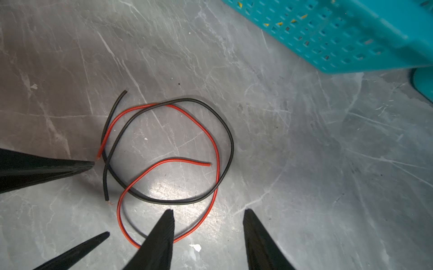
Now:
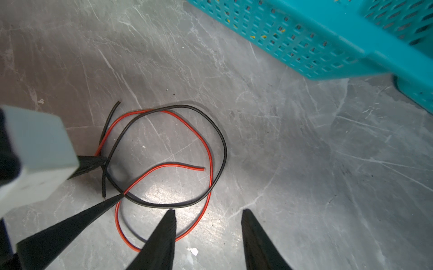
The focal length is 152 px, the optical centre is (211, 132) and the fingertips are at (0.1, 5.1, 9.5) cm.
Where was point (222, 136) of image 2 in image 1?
[229, 130]
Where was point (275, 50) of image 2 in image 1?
[289, 39]
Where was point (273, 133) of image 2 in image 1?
[282, 128]
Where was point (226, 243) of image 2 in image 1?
[230, 239]
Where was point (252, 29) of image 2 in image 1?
[267, 14]
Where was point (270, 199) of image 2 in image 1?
[276, 197]
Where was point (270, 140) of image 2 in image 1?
[279, 135]
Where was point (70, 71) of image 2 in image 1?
[66, 54]
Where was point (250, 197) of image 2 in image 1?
[256, 194]
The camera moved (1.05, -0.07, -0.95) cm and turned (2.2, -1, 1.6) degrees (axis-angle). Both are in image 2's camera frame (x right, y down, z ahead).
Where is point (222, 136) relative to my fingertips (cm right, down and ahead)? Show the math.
In image 1: (229, 130)
Lens distortion: small
With the camera's turn undone = (229, 130) rotated by (-2.2, 1, -1.6) degrees = (232, 135)
Shift in x = 232 − 222 = 10 px
Pixels from centre = 232 − 211 = 21 px
Depth = (focal length × move right − pixels from centre × move ahead) / shift = (152 × 1.05 − 21 × (-0.95)) / 10 = (159.6 − (-19.95)) / 10 = 179.55 / 10 = 18.0 cm
Right of the camera = (x − centre x) × depth / focal length = (222 − 211) × 18.0 / 152 = 1.3 cm
Down from the camera = (y − centre y) × depth / focal length = (136 − 132) × 18.0 / 152 = 0.5 cm
From the fingertips = (right, down, depth) − fingertips = (1.3, 0.5, 18.0) − (0.1, 5.1, 9.5) = (1.2, -4.6, 8.5) cm
Would the fingertips close on that exact spot? no
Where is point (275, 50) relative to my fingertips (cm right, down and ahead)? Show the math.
In image 1: (289, 39)
Lens distortion: small, but non-square pixels can throw off triangulation
Estimated depth ≈ 16.5 cm
Right of the camera ≈ 6.9 cm
Down from the camera ≈ -8.3 cm
From the fingertips = (right, down, depth) − fingertips = (6.9, -8.3, 16.5) − (0.1, 5.1, 9.5) = (6.8, -13.4, 7.0) cm
Would the fingertips close on that exact spot? no
